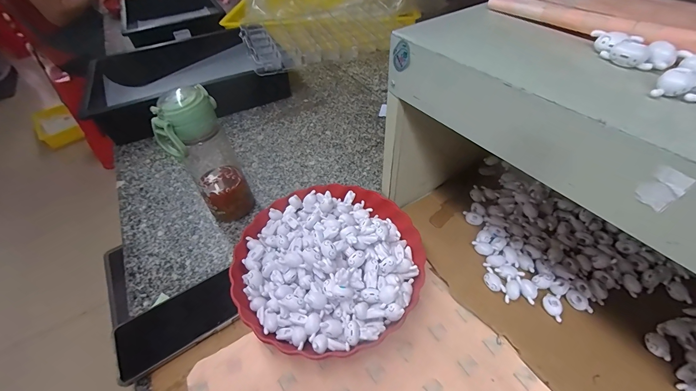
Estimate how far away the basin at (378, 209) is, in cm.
40.8
